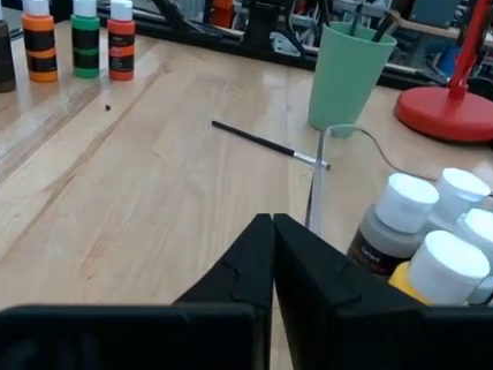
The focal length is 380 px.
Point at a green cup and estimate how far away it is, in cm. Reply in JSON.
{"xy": [351, 59], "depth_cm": 42.2}
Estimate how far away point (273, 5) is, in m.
0.65
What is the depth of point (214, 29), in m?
0.74
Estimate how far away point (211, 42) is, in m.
0.69
